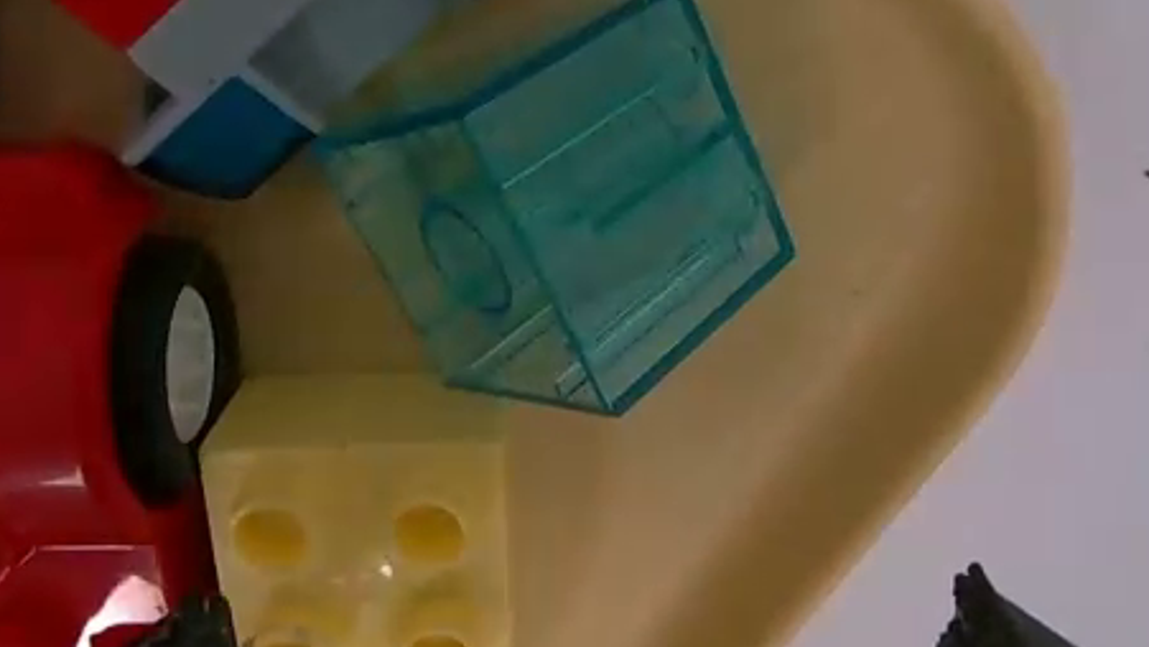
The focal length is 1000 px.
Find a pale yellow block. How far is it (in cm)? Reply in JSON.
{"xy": [355, 490], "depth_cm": 10.5}
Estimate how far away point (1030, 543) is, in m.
0.135
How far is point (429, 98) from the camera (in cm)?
11.0
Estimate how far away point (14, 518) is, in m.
0.094
